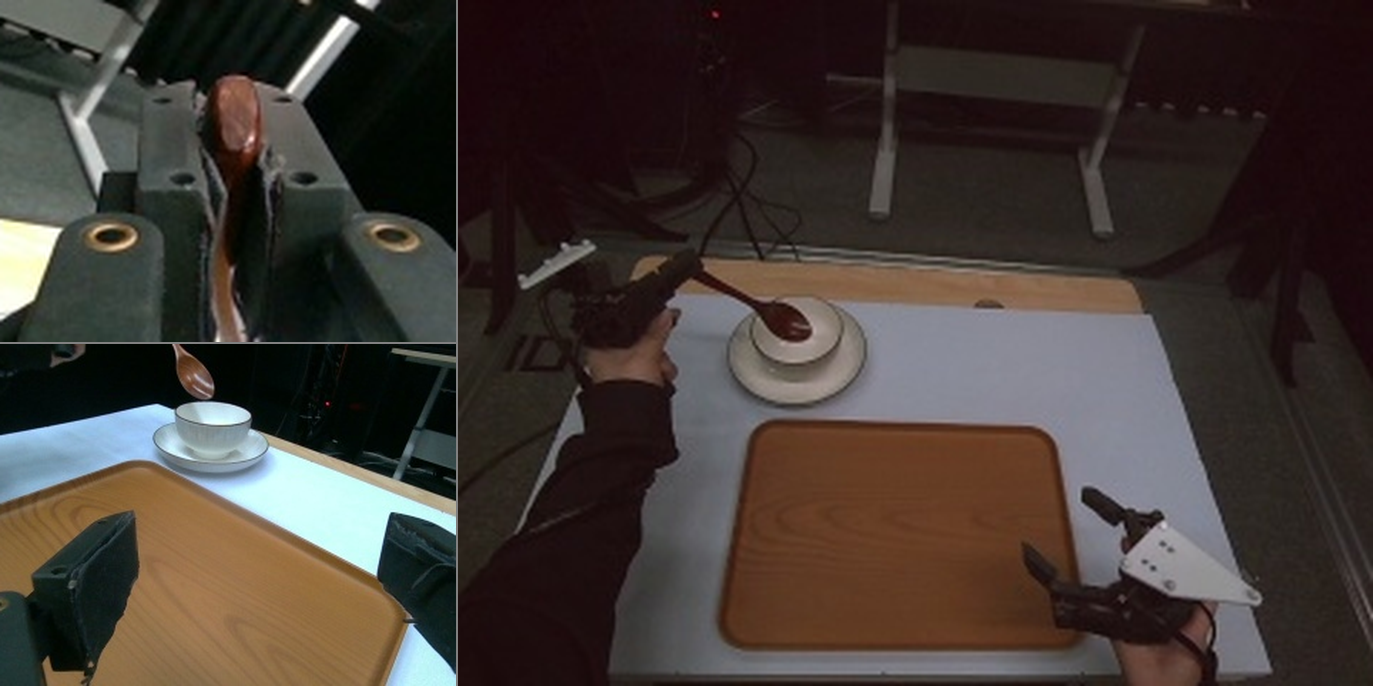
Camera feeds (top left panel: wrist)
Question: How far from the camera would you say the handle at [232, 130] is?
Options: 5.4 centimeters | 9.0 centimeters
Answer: 9.0 centimeters

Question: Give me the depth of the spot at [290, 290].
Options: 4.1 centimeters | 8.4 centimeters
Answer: 8.4 centimeters

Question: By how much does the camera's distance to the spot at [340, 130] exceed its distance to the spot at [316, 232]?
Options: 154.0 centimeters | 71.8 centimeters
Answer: 154.0 centimeters

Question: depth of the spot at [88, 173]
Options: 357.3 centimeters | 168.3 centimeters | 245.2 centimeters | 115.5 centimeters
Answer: 168.3 centimeters

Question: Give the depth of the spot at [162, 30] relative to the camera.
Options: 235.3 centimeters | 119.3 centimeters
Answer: 235.3 centimeters

